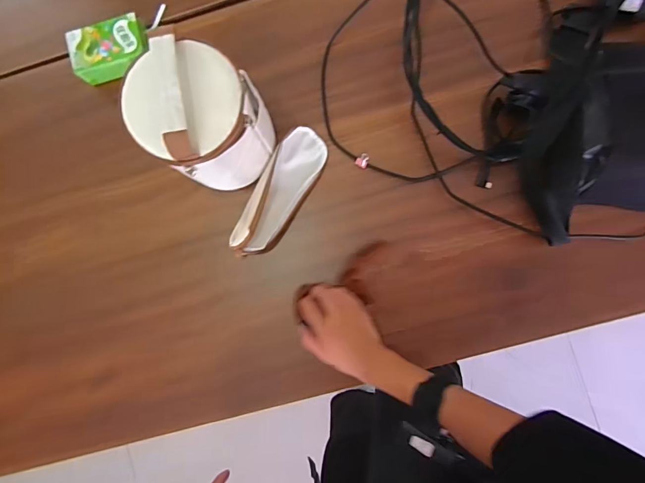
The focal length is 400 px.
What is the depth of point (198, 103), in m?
0.432
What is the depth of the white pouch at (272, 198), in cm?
57.4
